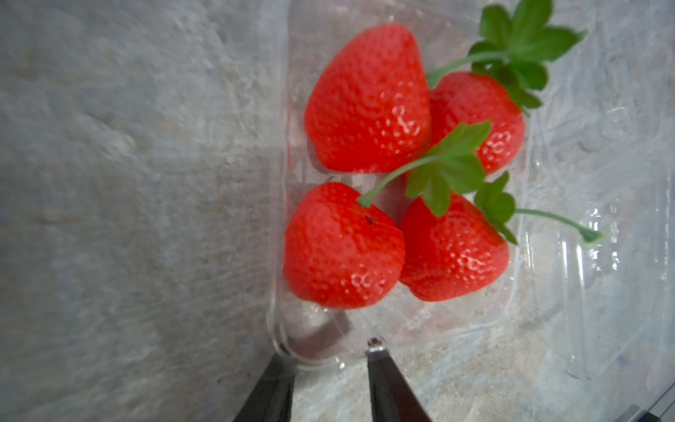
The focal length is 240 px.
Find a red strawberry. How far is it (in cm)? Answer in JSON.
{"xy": [366, 115], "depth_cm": 7.1}
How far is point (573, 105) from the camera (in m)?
0.151
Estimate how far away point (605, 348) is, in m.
0.206
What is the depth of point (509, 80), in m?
0.083
